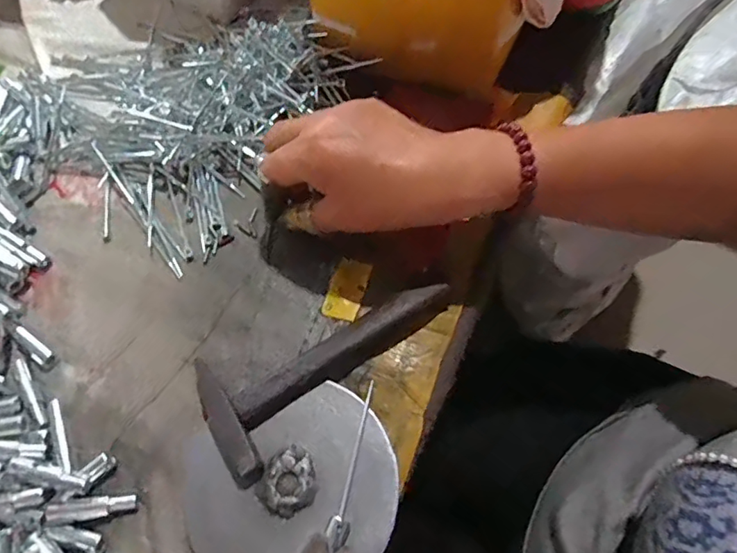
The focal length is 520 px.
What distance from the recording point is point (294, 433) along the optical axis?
32.1 cm

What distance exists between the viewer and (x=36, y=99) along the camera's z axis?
1.428ft

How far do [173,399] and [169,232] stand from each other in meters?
0.129

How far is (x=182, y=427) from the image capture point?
0.332 meters

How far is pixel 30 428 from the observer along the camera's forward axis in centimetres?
32.6

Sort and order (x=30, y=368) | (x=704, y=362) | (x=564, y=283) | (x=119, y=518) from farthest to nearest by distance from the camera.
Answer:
(x=704, y=362) > (x=564, y=283) > (x=30, y=368) > (x=119, y=518)

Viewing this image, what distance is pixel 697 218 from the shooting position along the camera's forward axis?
1.105 ft

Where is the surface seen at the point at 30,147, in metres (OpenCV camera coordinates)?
(-0.280, -0.107, 0.419)

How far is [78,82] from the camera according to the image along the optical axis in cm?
45.0

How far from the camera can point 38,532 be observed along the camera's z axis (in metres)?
0.296

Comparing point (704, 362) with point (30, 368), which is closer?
point (30, 368)

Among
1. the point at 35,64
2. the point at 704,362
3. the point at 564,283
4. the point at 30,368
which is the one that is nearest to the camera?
the point at 30,368

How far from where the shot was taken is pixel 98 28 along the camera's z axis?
1.573 ft

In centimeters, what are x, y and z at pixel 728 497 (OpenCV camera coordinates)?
(18.1, 11.1, 27.5)

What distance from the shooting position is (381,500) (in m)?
0.305

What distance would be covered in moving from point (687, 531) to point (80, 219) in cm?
45.0

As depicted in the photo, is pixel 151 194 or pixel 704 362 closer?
pixel 151 194

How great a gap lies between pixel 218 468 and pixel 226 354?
7.3cm

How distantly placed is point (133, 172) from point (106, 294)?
0.343 feet

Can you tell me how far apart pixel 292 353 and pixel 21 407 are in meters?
0.181

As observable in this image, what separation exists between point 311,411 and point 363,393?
1.38 inches

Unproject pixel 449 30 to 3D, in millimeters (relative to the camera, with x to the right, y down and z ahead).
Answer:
(57, -175, 378)
